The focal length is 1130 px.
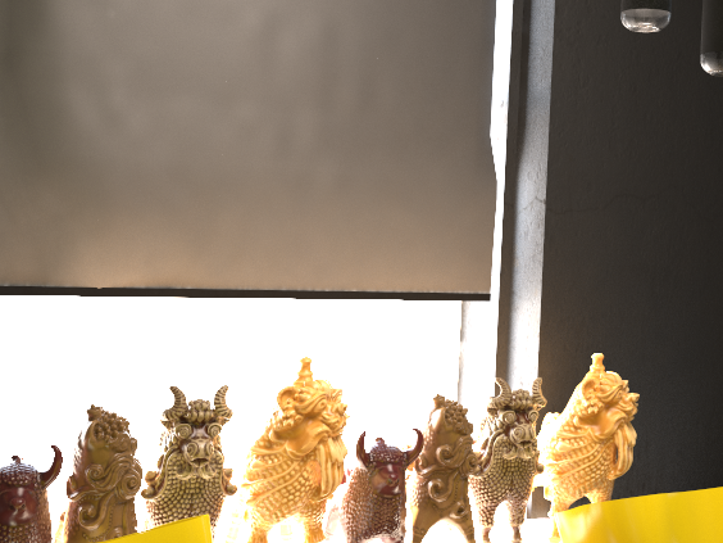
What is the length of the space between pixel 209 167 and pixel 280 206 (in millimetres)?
288

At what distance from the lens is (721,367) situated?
15.1 feet

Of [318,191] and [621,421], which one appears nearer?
[621,421]

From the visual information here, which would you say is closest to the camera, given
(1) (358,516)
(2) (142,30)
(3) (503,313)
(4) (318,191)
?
(1) (358,516)

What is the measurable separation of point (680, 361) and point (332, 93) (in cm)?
176

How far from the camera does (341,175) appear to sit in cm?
406

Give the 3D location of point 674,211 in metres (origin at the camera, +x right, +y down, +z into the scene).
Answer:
(1.24, -0.24, 4.45)

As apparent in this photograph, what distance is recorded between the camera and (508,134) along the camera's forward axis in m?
4.35

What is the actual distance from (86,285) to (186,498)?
837 millimetres

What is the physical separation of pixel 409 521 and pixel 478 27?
1.84 metres

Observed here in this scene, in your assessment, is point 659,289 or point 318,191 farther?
point 659,289

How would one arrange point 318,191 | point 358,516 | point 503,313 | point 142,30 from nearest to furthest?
point 358,516
point 142,30
point 318,191
point 503,313

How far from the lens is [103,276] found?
12.2 ft

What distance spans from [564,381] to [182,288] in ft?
4.83

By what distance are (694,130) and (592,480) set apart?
60.2 inches

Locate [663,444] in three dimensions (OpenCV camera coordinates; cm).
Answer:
(119, 68, 449)

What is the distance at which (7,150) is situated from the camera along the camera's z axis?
358cm

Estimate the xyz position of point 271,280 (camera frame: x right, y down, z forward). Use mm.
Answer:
(-314, 29, 3984)

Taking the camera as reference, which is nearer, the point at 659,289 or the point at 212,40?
the point at 212,40

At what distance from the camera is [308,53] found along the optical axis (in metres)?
3.98

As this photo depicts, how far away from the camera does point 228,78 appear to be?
12.7 feet

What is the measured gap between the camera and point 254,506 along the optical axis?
337cm

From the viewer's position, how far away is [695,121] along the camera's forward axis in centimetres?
447
